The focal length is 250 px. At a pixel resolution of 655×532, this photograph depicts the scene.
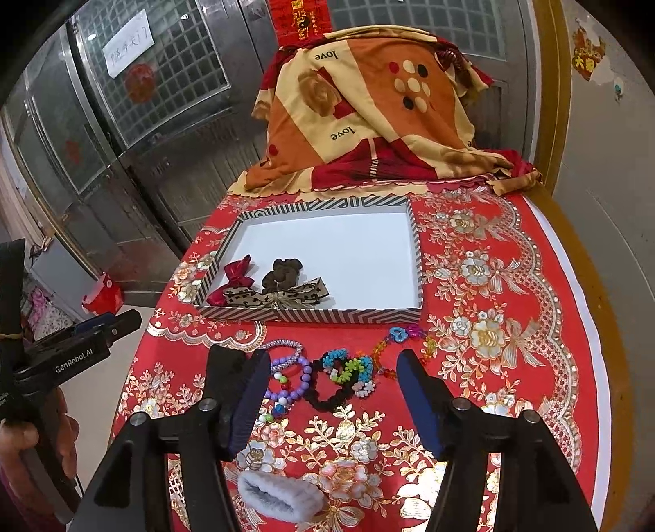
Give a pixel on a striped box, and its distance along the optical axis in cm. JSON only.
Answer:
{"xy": [328, 316], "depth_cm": 30.4}

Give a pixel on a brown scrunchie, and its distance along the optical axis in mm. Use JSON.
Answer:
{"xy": [283, 276], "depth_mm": 360}

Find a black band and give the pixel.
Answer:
[223, 368]

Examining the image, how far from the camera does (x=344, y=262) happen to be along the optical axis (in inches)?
15.03

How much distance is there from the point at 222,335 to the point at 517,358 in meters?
0.403

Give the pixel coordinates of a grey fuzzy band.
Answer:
(278, 497)

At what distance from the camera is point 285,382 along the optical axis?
278 mm

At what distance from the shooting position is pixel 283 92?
0.486 meters

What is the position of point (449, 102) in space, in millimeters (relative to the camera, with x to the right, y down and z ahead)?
(296, -468, 444)

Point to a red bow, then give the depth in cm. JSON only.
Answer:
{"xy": [237, 273], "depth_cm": 39.0}

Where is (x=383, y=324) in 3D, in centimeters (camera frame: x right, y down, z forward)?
(6.7, 4.2, 30.9)

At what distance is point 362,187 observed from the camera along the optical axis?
502mm

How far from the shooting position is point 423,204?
0.437 metres

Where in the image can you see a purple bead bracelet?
(292, 379)

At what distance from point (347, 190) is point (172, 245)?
3.786ft

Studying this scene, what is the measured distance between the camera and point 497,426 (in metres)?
0.063

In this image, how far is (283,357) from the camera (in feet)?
0.988

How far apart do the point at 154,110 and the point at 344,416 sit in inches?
45.34

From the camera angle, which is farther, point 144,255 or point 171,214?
point 144,255

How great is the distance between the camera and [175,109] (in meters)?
0.625

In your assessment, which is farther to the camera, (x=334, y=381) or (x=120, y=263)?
(x=120, y=263)

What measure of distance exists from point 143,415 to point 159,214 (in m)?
1.388

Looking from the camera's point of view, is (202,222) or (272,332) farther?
(202,222)
